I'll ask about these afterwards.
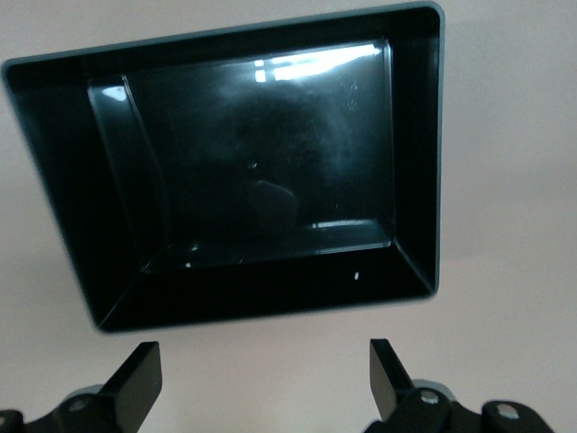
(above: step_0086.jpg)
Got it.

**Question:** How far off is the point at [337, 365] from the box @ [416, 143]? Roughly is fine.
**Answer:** 31cm

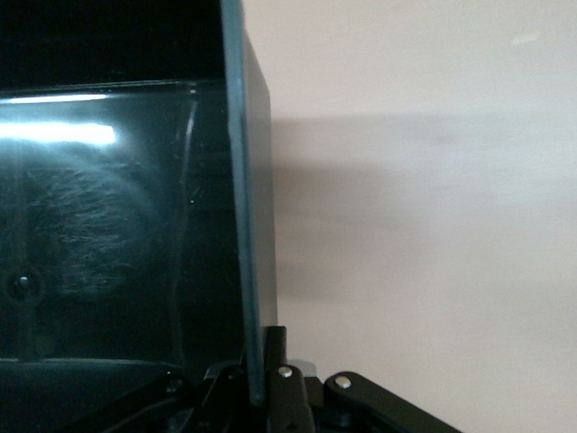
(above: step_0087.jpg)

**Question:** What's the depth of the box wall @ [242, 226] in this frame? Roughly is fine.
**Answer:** 9cm

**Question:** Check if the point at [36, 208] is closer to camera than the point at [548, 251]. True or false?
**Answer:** true

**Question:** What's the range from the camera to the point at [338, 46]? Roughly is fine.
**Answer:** 25cm

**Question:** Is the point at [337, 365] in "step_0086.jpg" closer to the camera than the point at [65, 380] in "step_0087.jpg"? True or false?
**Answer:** false

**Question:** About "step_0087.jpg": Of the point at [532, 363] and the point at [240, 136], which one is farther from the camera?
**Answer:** the point at [532, 363]

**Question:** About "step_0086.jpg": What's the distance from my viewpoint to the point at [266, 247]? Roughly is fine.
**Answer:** 41cm

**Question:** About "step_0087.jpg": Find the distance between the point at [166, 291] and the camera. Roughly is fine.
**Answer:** 20cm

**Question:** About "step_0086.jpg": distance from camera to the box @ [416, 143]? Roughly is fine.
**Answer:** 32cm

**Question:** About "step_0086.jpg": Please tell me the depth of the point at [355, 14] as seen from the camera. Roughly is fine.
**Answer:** 25cm

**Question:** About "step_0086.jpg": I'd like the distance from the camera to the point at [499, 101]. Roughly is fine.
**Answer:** 36cm

